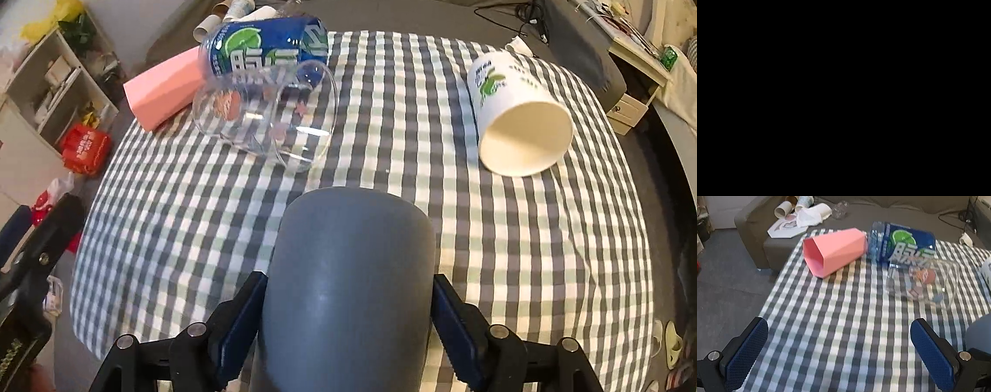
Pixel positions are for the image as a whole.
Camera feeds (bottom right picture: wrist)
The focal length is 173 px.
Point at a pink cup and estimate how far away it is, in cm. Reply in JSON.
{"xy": [834, 255], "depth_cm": 23.9}
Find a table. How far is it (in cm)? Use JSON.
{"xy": [834, 330], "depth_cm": 20.3}
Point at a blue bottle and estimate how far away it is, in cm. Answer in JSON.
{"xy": [901, 246], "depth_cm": 24.5}
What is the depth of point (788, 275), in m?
0.274
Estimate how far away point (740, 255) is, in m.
1.149
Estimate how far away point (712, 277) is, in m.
0.991
